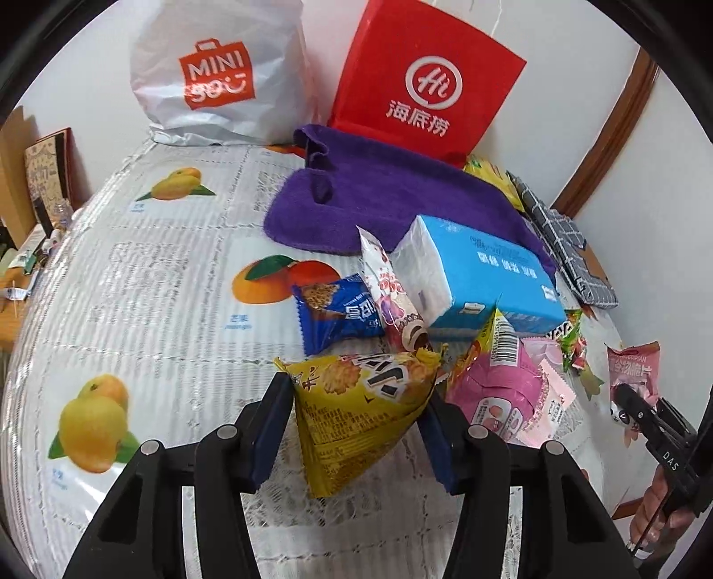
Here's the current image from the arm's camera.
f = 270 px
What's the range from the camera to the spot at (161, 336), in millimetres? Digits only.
142
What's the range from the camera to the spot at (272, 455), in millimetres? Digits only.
78
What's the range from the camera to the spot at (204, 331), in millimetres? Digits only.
154
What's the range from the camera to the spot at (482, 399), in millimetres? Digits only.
115
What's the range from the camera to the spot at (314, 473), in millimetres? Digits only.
107
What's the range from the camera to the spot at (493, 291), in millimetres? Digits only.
172
